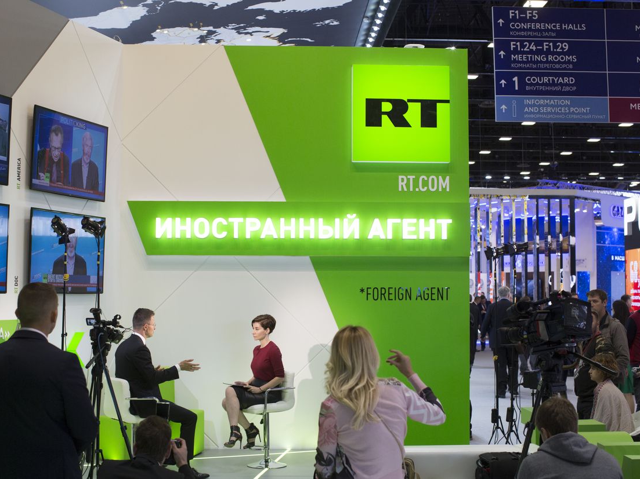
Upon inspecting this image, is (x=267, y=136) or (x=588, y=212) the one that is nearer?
(x=267, y=136)

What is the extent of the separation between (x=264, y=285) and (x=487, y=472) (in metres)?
2.80

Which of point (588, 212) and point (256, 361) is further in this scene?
point (588, 212)

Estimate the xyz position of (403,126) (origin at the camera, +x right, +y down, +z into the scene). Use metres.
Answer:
(0.74, -1.01, 6.00)

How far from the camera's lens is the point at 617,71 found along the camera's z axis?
7259 mm

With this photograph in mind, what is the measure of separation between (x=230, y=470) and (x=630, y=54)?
588 cm

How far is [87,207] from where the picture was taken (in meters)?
5.69

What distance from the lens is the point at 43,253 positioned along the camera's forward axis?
5.15 metres

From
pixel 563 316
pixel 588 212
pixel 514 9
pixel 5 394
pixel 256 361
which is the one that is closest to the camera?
pixel 5 394

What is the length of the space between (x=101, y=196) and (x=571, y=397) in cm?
702

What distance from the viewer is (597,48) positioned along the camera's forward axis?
7186mm

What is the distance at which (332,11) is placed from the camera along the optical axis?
7905 millimetres

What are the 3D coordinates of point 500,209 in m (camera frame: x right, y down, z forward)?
(4.45, -0.73, 16.65)

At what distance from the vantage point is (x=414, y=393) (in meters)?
2.53

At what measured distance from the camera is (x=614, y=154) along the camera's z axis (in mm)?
22170

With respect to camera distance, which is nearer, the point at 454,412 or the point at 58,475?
the point at 58,475

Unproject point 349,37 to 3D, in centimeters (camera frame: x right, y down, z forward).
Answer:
(39, -267, 887)

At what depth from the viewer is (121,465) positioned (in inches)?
116

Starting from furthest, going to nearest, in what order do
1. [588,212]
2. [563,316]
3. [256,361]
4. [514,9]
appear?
[588,212] > [514,9] > [256,361] > [563,316]

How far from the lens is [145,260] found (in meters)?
5.98

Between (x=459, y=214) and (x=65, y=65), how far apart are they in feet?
11.6

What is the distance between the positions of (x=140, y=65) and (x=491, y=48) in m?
9.67

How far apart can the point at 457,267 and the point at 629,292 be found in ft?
31.0
